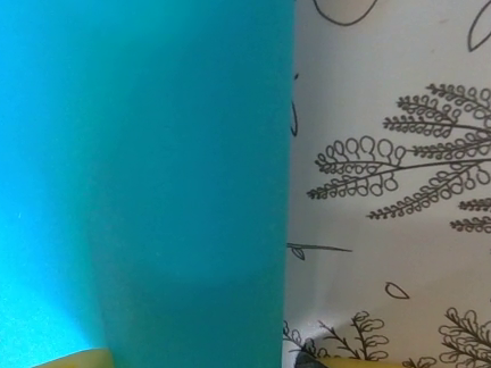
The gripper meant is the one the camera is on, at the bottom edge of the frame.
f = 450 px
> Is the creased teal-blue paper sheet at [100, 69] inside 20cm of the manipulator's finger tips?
Yes.
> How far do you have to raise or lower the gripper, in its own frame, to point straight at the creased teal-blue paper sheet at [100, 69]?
6.0cm up.
